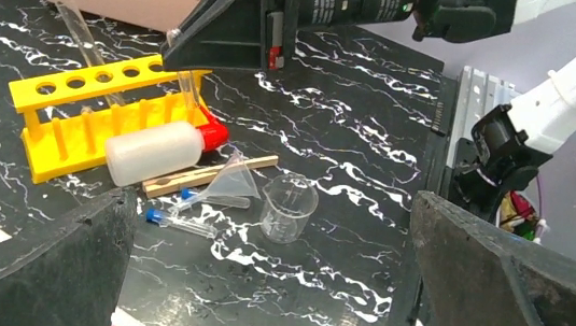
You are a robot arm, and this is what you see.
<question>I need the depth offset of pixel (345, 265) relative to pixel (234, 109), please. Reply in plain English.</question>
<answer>Approximately -109 mm.</answer>
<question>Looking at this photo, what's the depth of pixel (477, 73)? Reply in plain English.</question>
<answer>Roughly 855 mm.</answer>
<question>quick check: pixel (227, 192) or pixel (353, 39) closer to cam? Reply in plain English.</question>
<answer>Pixel (227, 192) is closer to the camera.</answer>
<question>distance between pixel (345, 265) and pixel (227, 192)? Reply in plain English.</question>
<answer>About 166 mm, straight-line.</answer>
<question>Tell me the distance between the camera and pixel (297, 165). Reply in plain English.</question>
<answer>640 mm from the camera.</answer>
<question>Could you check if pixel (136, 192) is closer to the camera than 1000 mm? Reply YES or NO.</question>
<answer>YES</answer>
